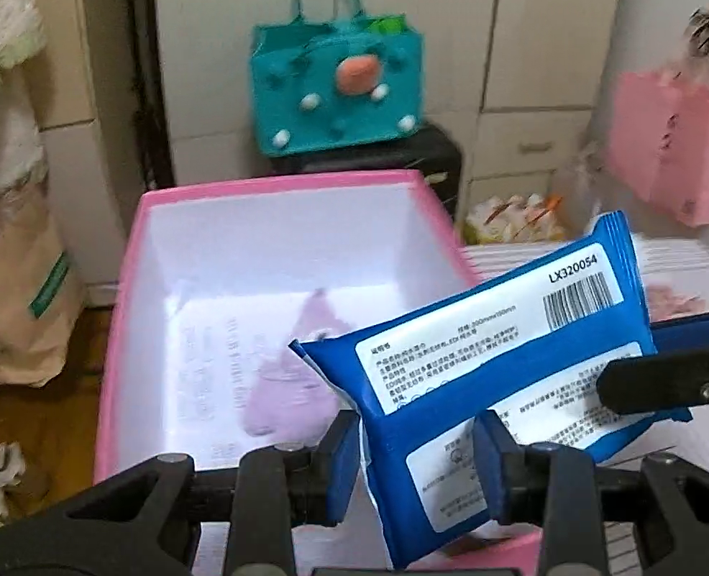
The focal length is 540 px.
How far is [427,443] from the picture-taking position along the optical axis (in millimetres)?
155

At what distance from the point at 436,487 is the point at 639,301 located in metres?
0.096

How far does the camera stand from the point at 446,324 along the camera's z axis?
161 mm

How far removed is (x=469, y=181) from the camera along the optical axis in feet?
4.314

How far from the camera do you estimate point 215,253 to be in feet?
1.336

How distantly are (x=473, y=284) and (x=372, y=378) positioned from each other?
16.9 centimetres

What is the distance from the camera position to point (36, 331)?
0.940 meters

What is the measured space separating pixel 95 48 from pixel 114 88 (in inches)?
5.06

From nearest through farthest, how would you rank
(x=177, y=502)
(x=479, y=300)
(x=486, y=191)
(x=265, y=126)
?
1. (x=177, y=502)
2. (x=479, y=300)
3. (x=265, y=126)
4. (x=486, y=191)

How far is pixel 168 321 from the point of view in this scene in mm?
410

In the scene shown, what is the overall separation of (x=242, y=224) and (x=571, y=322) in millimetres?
283

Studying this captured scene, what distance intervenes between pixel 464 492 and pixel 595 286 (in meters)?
0.081

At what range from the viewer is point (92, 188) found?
1.149 m

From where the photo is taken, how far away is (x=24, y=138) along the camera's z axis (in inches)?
37.87

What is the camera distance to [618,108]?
3.465ft

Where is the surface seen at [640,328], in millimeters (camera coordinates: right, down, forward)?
(100, 14, 169)

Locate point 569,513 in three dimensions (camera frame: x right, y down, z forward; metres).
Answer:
(0.033, 0.036, 0.075)

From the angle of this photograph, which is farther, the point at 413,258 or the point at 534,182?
the point at 534,182

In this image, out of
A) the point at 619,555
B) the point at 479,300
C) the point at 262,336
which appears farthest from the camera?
the point at 262,336

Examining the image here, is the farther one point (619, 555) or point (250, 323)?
point (250, 323)

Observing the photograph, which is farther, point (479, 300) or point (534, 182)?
point (534, 182)

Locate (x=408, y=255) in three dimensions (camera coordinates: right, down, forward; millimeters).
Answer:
(42, -26, 424)

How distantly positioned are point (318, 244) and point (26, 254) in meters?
0.804
